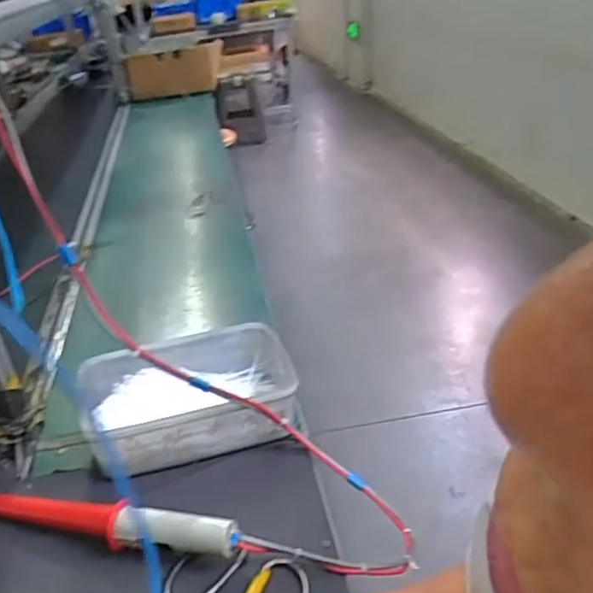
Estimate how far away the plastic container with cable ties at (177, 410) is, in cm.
67.6
